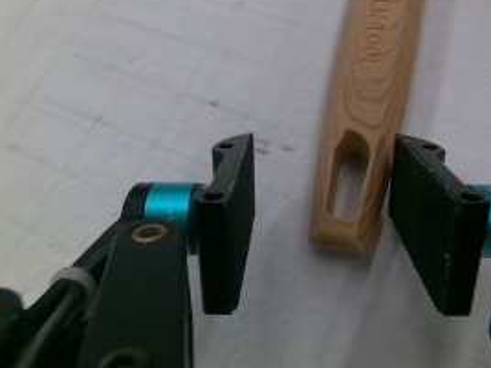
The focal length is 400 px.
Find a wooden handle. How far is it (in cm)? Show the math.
Location: (378, 39)
Edges: (333, 79), (407, 93)
Size in pixels = sqrt((407 - 333)^2 + (93 - 79)^2) = 75 px
Real size ≈ 2.2 cm
Depth = focal length * real size / size in pixels = 400 * 2.2 / 75 = 11.7 cm
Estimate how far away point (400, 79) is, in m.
0.112
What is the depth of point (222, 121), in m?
0.129
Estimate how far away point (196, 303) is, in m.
0.100
